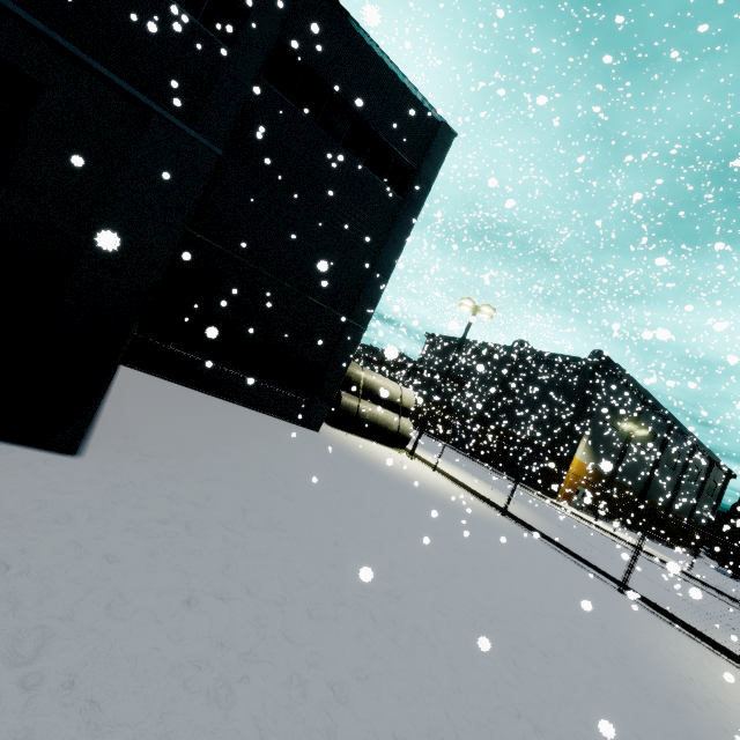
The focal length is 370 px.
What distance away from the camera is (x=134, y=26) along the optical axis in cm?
1108

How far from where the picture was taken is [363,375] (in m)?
21.4

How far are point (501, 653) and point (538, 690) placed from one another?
586mm

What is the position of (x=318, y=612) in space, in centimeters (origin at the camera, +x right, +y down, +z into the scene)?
(-62, 293, 448)

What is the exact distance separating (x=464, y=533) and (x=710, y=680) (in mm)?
5864

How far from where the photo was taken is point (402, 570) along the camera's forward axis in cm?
666

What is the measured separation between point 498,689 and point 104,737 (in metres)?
4.29

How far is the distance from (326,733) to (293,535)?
3.19 meters

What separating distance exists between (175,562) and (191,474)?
8.53 feet

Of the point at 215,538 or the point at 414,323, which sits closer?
the point at 215,538

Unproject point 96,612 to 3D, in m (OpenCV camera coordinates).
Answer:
(-2.35, 2.08, 3.18)

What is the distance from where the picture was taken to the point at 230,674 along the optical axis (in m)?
3.16

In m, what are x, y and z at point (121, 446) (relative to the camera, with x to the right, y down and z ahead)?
(-4.33, 1.34, 6.46)

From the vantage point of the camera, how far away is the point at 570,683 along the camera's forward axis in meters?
5.48

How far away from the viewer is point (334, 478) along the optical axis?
1053 centimetres

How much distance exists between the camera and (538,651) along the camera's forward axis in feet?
19.7

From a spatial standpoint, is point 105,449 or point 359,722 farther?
point 105,449

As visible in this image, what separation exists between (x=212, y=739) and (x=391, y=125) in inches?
730

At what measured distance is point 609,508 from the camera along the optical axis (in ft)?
150

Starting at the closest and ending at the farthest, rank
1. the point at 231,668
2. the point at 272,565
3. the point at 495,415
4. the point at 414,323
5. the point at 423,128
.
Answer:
the point at 231,668 → the point at 272,565 → the point at 414,323 → the point at 423,128 → the point at 495,415

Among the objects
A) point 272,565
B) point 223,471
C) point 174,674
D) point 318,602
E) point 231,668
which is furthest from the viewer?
point 223,471

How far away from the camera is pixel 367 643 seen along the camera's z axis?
434 cm
